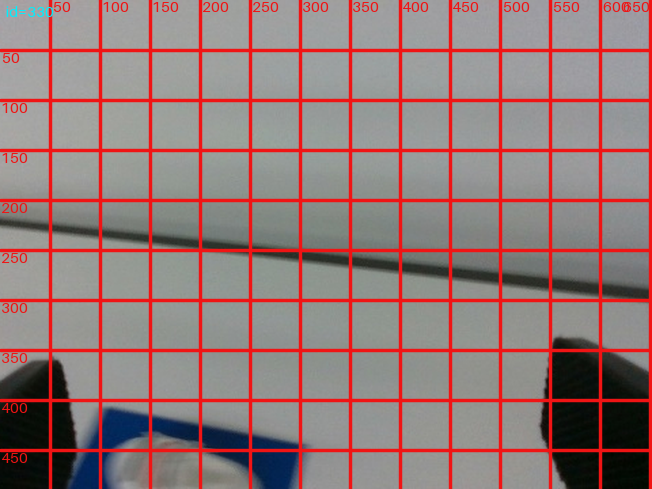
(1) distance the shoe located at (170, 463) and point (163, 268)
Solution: approximately 23.3 centimeters
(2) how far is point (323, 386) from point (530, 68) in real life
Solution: approximately 33.3 centimeters
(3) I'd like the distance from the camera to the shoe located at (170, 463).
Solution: approximately 50.0 centimeters
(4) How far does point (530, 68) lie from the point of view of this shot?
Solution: approximately 53.9 centimeters
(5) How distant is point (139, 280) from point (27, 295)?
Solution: approximately 12.2 centimeters
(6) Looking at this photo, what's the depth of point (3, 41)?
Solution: approximately 57.9 centimeters
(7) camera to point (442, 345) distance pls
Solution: approximately 60.0 centimeters
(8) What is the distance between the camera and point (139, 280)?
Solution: approximately 65.7 centimeters
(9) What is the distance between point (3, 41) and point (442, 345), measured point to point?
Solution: approximately 51.8 centimeters
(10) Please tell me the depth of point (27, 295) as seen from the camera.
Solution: approximately 64.6 centimeters
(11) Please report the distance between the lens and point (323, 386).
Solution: approximately 57.3 centimeters
